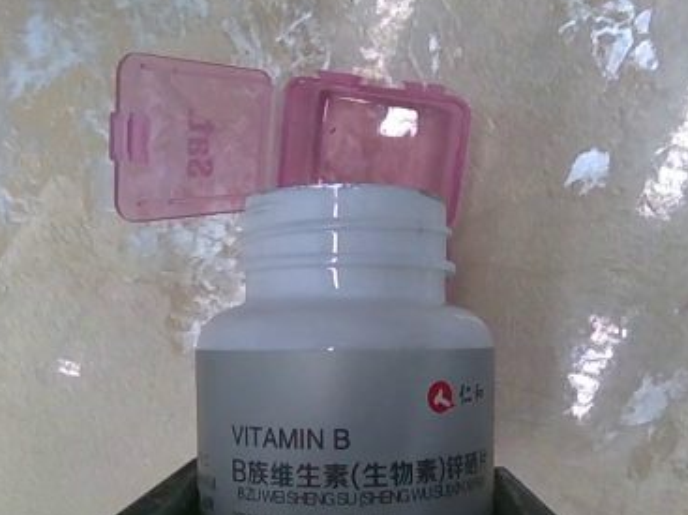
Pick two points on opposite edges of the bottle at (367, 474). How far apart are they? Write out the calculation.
Real size ~ 4.7 cm
Opposite edges: (199, 474), (492, 474)
Size in pixels = 492 - 199 = 293 px
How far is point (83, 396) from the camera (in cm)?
20.2
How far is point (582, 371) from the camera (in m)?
0.18
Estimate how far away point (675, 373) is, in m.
0.18
